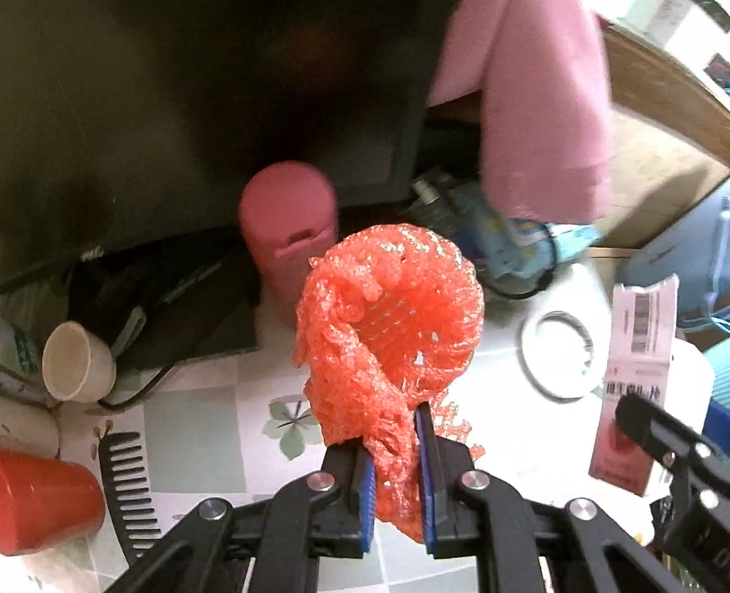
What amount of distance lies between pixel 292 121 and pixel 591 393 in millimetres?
369

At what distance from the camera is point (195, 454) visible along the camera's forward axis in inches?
10.49

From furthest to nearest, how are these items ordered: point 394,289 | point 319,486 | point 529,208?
1. point 529,208
2. point 394,289
3. point 319,486

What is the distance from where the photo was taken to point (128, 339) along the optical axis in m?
0.28

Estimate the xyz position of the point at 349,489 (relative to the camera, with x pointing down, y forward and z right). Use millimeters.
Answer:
(46, 74, -4)

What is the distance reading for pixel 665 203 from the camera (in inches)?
18.32

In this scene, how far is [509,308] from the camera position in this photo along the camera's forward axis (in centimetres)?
33.9

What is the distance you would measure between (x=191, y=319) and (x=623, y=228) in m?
0.74

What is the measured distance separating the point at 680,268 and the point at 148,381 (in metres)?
0.69

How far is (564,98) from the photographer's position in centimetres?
17.8

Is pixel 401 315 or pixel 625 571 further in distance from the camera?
pixel 401 315

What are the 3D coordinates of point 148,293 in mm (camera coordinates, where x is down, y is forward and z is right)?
(-7, 300, -216)

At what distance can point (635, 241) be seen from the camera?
596 millimetres

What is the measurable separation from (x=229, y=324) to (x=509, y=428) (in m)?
0.28

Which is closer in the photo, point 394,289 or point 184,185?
point 394,289

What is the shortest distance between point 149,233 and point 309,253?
13.5cm

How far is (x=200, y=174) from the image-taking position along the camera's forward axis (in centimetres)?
20.1

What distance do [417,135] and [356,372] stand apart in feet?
0.61

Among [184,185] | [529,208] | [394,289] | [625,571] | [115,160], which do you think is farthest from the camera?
[529,208]

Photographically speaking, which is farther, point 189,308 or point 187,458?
point 189,308

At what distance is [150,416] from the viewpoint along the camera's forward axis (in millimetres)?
276

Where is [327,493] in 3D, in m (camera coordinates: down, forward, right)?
(0.044, 0.070, -0.009)

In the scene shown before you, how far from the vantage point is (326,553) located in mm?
60
